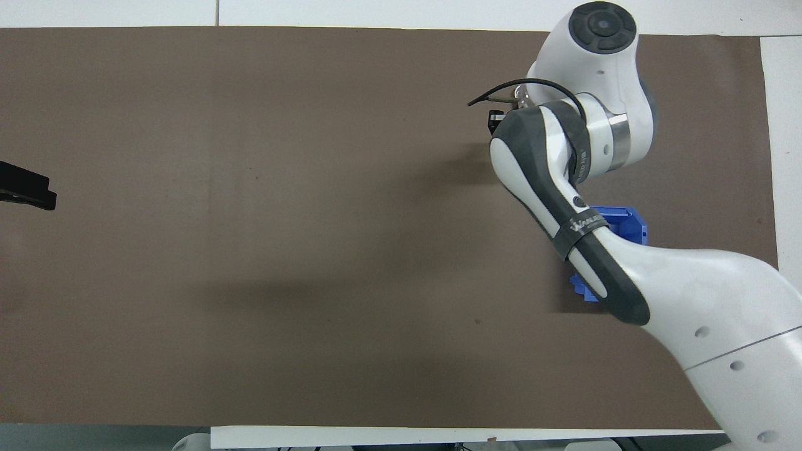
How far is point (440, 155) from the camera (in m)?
0.87
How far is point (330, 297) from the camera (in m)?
0.84
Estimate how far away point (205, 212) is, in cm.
84.6
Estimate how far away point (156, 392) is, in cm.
81.4
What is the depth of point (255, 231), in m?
0.85
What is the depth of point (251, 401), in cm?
81.8
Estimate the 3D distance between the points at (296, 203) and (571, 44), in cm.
58.1
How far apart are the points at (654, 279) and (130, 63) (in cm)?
100.1
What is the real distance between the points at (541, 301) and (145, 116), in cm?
87.9
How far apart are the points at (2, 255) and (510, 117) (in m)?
0.99
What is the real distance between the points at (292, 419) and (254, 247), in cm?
33.8
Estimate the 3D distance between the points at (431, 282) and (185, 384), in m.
0.51
